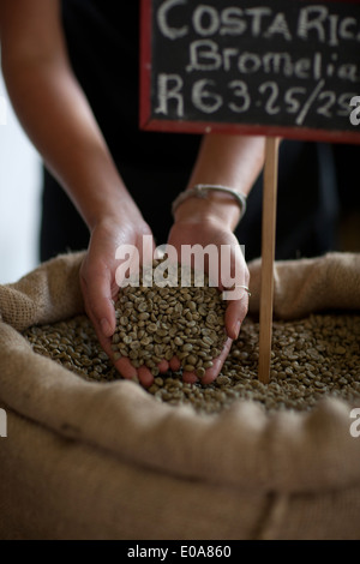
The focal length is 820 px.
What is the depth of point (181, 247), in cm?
93.8
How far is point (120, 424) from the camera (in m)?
0.692
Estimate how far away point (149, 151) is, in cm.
120.3
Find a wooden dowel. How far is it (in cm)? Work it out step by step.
Pixel: (268, 255)
Edges: (263, 382), (270, 137)
Size in pixels = sqrt((270 - 263)^2 + (382 - 137)^2) = 245 px
Actual size ≈ 25.0 cm
Depth = focal length * actual size / size in pixels = 820 * 25.0 / 245 = 83.7 cm
